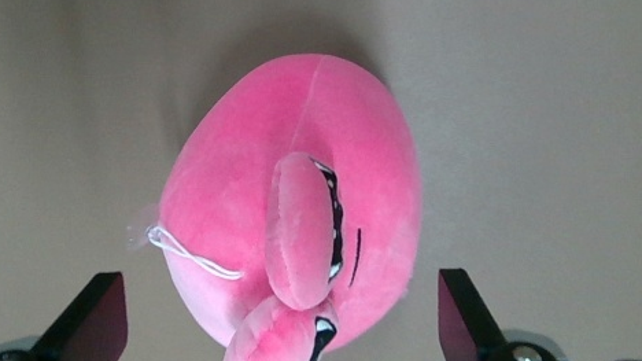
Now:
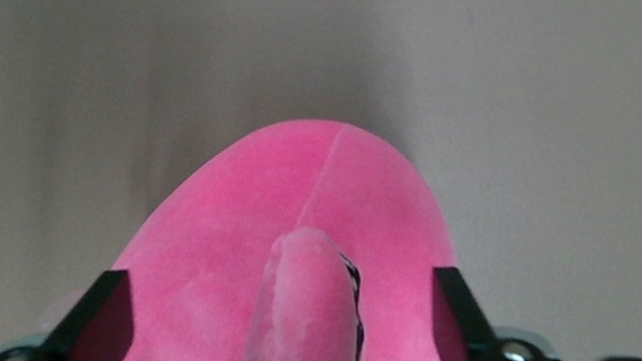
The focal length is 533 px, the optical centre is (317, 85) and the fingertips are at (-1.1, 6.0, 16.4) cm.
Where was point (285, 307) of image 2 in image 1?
[286, 206]
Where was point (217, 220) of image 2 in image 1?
[235, 146]
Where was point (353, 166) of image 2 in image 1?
[329, 97]
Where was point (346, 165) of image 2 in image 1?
[324, 96]
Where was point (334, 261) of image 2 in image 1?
[315, 175]
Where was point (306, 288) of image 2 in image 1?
[298, 194]
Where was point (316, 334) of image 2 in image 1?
[306, 219]
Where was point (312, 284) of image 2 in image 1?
[301, 191]
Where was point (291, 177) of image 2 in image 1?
[284, 110]
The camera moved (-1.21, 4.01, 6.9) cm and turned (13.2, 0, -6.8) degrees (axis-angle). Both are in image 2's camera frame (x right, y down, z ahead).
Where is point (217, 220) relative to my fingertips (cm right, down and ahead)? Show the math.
Match in image 1: (235, 146)
Lens distortion: small
Without the rotation = (235, 146) rotated by (-13.2, 0, 6.8) degrees = (216, 265)
Shift in y = 265 - 220 = 45 px
Pixels from centre = 265 - 85 = 180 px
Depth = (focal length * move down - pixels from centre * move ahead) / shift = (533 * 4.01 - 180 * 6.9) / 45 = (2137.33 - 1242) / 45 = 895.33 / 45 = 19.9 cm
Right of the camera = (x - centre x) * depth / focal length = (217 - 317) * 19.9 / 533 = -3.7 cm
Down from the camera = (y - centre y) * depth / focal length = (220 - 85) * 19.9 / 533 = 5.0 cm
Offset = (right, down, depth) - fingertips = (-3.7, 5.0, 19.9) - (-1.1, 6.0, 16.4) = (-2.6, -1.0, 3.5) cm
Would the fingertips close on that exact spot? no
